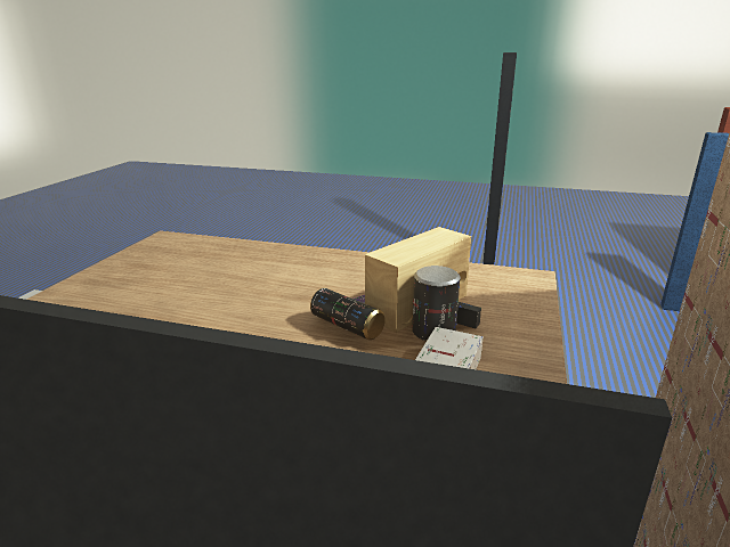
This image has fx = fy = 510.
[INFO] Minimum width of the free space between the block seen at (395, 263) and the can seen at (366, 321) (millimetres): 13
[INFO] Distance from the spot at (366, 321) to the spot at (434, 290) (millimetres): 120
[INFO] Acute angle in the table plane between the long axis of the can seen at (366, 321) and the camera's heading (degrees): 49
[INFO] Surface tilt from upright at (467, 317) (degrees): 0
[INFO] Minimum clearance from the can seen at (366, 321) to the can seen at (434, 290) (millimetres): 47
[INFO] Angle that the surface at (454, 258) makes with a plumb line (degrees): 0
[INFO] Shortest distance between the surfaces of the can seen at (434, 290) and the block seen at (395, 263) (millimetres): 6
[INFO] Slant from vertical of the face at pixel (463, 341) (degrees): 90
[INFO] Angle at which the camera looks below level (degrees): 24
